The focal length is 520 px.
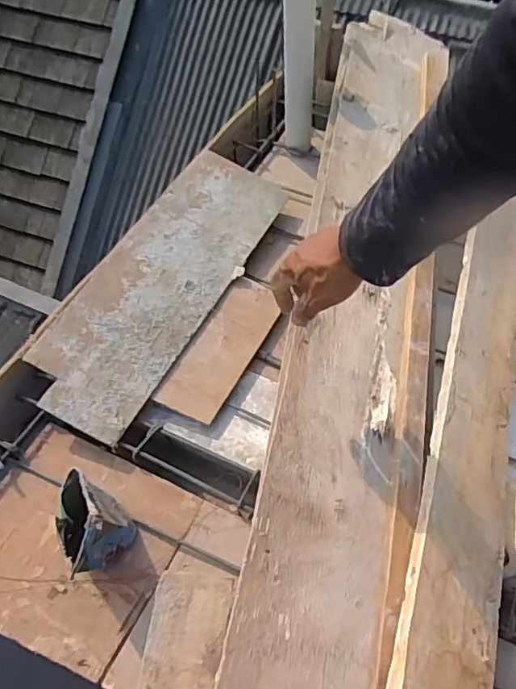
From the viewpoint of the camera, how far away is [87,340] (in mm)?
922

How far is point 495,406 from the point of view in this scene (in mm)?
795

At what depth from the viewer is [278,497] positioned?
2.092 feet

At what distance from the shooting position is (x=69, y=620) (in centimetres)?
73.8

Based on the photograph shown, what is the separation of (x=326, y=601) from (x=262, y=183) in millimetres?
870

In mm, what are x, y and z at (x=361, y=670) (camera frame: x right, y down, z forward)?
(120, 377, 570)

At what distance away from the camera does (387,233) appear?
44.7 cm

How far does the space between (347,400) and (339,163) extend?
1.593 feet

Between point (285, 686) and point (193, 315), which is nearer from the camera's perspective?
point (285, 686)

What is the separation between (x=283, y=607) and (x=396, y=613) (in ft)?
0.43

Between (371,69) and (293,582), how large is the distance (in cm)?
106.6

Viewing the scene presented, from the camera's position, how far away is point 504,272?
98.5cm

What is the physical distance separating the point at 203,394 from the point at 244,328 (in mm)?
159

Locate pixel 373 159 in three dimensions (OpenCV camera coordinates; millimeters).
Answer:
(220, -347, 1021)

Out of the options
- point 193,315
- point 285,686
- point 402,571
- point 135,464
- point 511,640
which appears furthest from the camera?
point 193,315

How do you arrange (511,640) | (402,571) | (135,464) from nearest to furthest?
(402,571)
(511,640)
(135,464)

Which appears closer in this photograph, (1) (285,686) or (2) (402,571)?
(1) (285,686)

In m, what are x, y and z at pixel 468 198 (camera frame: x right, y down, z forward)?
(0.155, -0.106, 0.390)

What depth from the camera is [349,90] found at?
1102 mm

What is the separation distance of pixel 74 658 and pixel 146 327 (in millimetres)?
535

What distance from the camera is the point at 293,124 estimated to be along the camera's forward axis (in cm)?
132.4

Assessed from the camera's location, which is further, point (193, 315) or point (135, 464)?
point (193, 315)

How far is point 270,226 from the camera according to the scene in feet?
3.65
